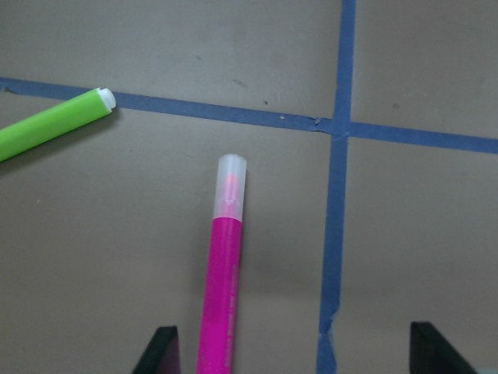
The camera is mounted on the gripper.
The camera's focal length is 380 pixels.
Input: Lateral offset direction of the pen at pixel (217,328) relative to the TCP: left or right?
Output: left
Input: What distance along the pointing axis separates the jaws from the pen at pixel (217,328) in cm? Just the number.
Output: 1.9
